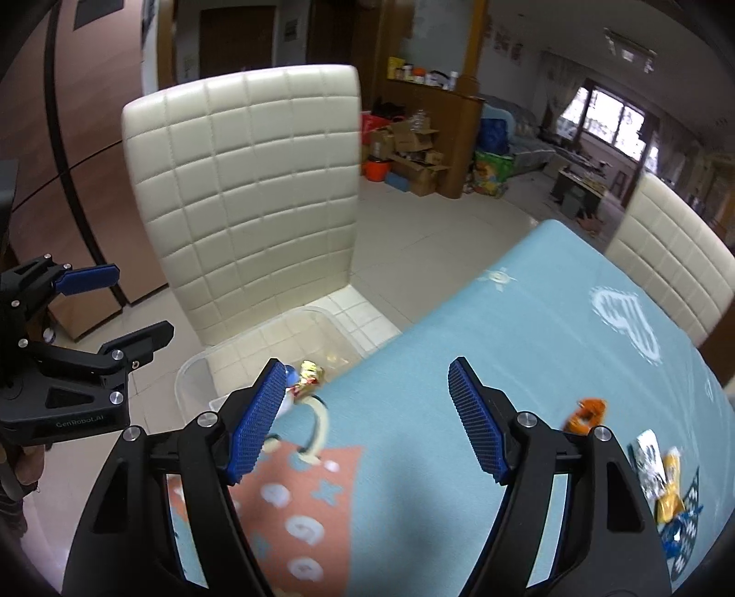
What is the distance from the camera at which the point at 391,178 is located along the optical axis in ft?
7.161

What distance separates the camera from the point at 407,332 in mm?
254

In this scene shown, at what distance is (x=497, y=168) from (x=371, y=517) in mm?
2618

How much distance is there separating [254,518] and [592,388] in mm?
315

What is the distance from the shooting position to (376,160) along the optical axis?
2.157 m

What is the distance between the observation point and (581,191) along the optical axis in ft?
7.124

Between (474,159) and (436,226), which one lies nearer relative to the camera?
(436,226)

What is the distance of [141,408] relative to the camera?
2.592 feet

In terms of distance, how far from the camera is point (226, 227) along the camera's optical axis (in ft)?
1.359

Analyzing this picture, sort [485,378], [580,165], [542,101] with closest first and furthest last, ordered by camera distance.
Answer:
1. [485,378]
2. [580,165]
3. [542,101]

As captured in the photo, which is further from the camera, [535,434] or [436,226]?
[436,226]

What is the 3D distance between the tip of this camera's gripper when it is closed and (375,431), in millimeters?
78

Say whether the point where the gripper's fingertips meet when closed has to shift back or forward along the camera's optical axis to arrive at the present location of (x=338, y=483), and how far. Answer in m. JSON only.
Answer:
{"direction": "forward", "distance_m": 0.022}

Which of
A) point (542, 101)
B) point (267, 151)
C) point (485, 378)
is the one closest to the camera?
point (485, 378)

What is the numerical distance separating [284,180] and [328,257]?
21.0cm

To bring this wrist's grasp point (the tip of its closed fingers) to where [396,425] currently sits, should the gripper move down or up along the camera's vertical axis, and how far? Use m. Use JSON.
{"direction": "down", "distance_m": 0.056}

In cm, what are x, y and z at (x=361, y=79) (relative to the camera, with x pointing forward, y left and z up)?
(200.2, 4.7, 193.7)

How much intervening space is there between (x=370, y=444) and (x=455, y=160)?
7.314 feet

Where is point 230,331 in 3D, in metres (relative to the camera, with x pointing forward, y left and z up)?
(0.555, 0.293, -0.078)

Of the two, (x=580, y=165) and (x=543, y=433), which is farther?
(x=580, y=165)

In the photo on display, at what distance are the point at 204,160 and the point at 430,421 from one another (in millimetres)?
428

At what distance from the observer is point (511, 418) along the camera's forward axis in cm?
7.4

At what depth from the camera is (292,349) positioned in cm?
50.8

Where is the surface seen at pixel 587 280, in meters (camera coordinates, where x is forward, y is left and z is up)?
(0.332, -0.331, 0.022)

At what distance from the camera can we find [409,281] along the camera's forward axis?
4.691 ft

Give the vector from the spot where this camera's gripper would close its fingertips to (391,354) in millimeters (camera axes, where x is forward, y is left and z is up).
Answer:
(103, -19, -13)

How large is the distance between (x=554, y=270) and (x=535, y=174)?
3851 mm
